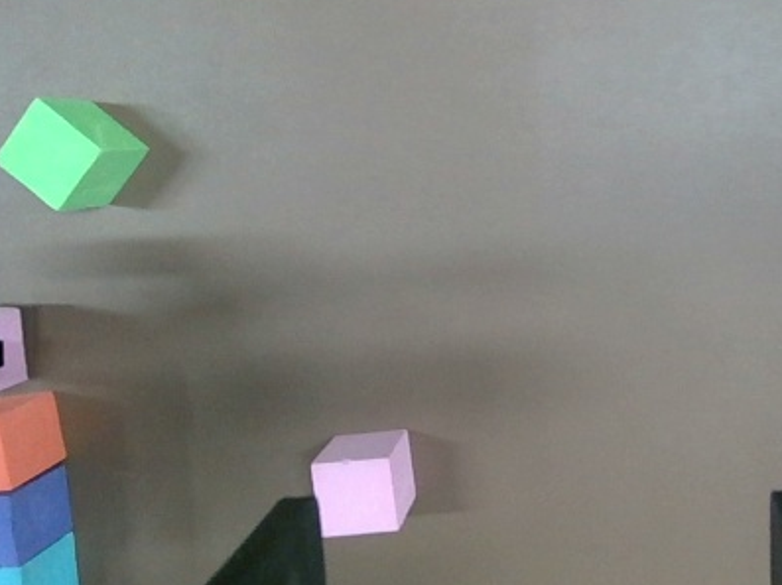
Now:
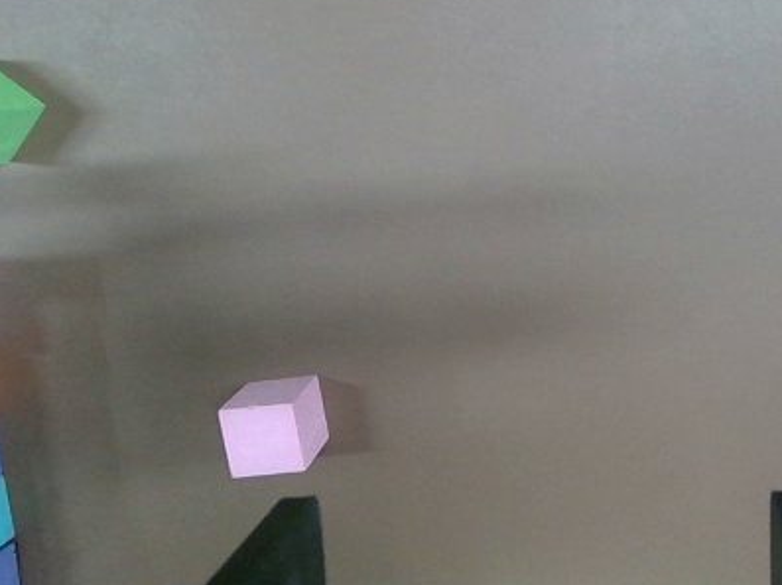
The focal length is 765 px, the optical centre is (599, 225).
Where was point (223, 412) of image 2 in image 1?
[316, 466]
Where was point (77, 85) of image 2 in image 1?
[182, 129]
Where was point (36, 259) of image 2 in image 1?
[126, 304]
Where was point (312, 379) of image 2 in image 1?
[402, 433]
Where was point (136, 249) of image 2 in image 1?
[229, 295]
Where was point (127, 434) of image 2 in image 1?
[204, 489]
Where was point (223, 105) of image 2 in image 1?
[327, 150]
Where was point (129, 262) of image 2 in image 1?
[220, 309]
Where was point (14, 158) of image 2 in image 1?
[114, 201]
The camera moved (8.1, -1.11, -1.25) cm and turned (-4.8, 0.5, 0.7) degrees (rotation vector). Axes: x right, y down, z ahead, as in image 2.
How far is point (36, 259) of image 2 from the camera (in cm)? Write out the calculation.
Same point in image 1: (126, 304)
Lens distortion: too large to triangulate
Estimated depth ~ 64.4 cm
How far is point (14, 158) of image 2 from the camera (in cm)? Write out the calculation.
Same point in image 1: (114, 201)
Lens distortion: too large to triangulate
Estimated depth ~ 62.8 cm
